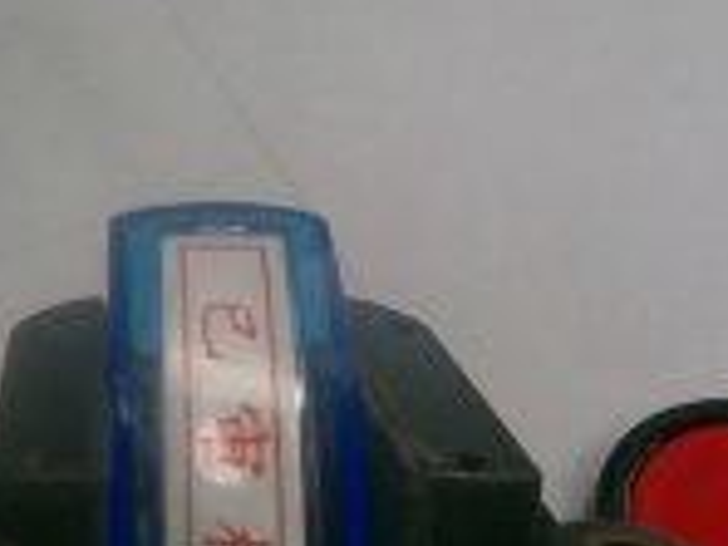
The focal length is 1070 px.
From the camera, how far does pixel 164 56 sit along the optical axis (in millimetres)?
340

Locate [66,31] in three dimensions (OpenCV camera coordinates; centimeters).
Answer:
(-9.8, -8.0, 34.4)

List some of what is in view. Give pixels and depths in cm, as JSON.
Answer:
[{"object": "blue stamp", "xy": [233, 479], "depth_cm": 8.6}]

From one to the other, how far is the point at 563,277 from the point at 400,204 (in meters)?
0.05

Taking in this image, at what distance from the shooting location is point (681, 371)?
283mm

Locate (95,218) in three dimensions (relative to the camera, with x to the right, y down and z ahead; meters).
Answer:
(-0.076, -0.016, 0.296)

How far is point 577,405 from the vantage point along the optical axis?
27.3 cm

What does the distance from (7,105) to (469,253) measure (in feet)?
0.48

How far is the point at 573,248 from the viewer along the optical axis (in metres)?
0.30

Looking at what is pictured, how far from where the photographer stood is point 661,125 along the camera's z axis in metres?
0.34

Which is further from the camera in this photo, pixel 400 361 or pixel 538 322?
pixel 538 322

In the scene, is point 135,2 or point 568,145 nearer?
point 568,145

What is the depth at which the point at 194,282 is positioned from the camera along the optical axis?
0.09 meters

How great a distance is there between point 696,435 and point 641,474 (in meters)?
0.02

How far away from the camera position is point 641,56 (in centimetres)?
35.4

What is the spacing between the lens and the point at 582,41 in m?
0.36

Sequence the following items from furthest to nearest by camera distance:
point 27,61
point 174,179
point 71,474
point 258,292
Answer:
point 27,61 > point 174,179 > point 258,292 > point 71,474

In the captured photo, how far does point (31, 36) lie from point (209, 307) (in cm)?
27.8
